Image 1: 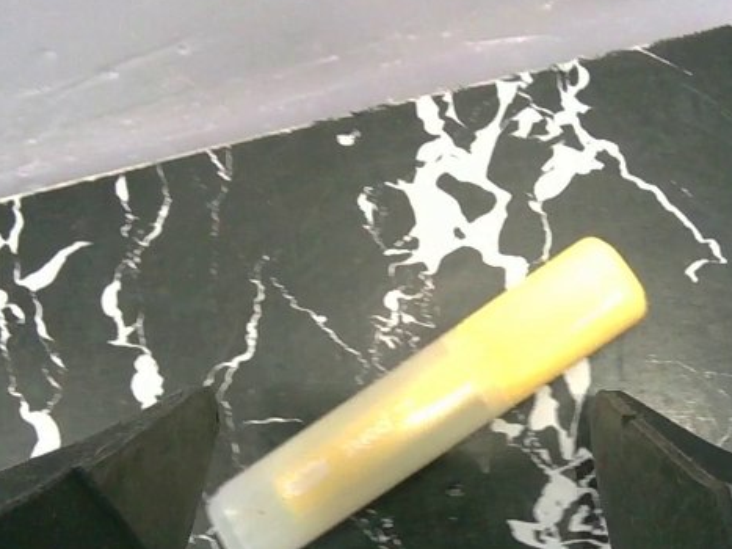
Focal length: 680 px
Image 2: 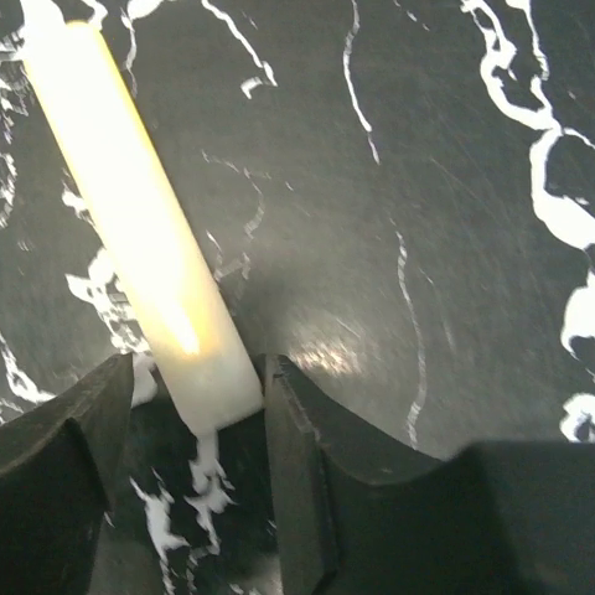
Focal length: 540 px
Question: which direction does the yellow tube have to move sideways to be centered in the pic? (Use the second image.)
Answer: right

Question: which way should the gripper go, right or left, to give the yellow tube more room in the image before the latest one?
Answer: left

